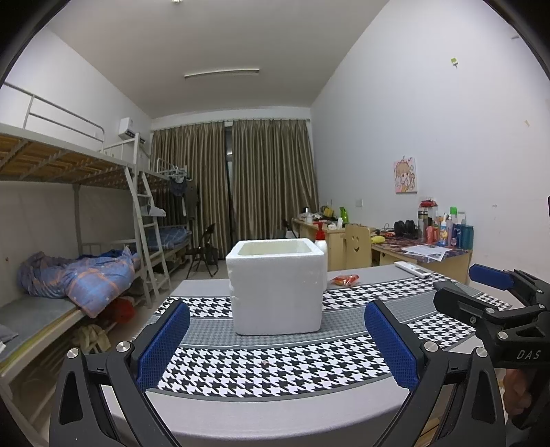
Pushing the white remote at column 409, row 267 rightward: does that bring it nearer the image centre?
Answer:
No
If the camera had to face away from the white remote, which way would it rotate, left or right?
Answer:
Left
